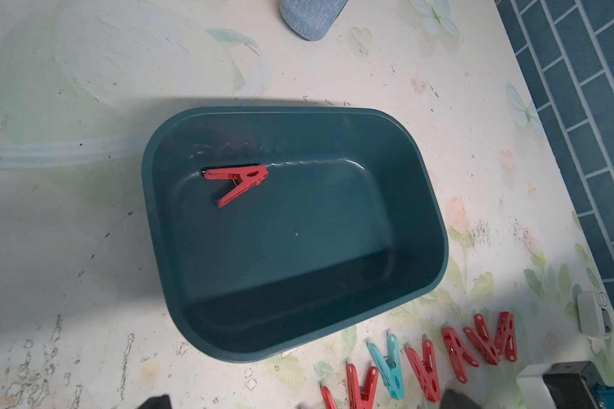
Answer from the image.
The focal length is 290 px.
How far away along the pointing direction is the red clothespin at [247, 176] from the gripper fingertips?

7.6 inches more.

